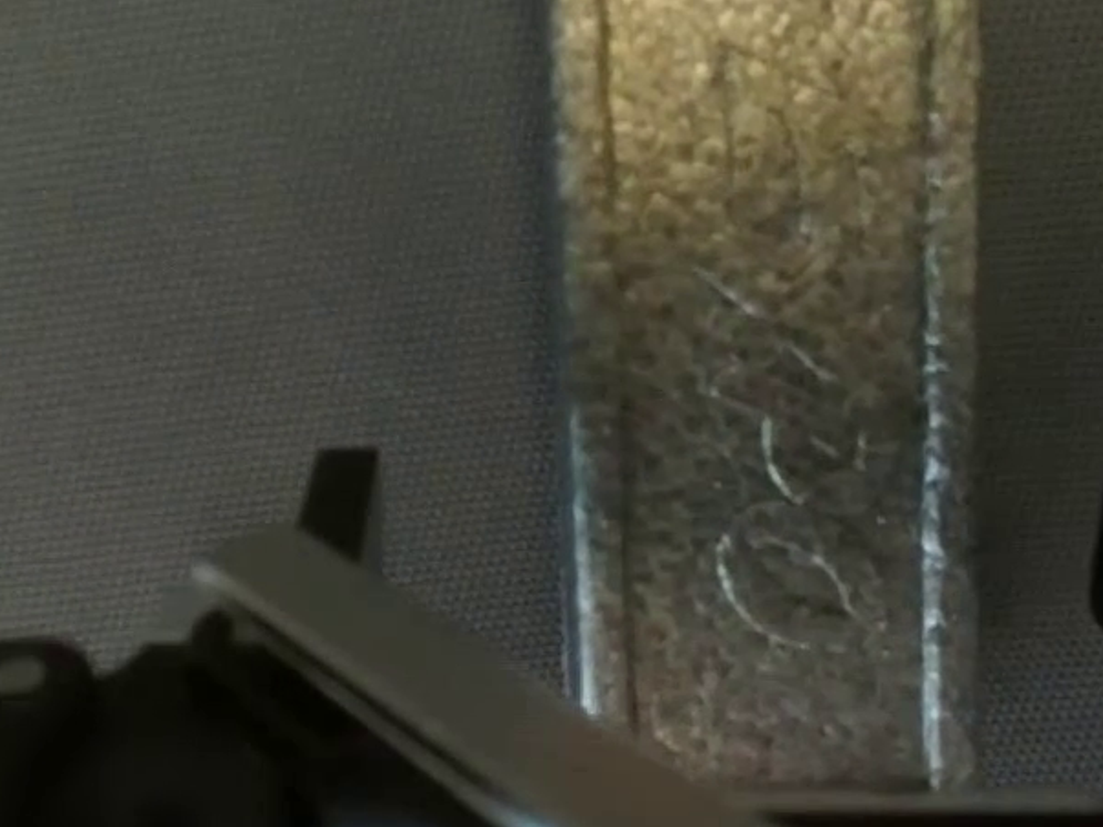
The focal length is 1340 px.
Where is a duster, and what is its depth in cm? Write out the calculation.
Location: (769, 193)
Edge pixels: (556, 304), (974, 304)
Size in pixels = 974 - 556 = 418 px
Physical size ≈ 5.0 cm
Distance from the camera = focal length · physical size / size in pixels = 1340 · 5.0 / 418 = 16.0 cm
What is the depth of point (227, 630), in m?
0.111
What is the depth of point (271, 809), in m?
0.110
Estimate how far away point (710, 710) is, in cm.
17.1
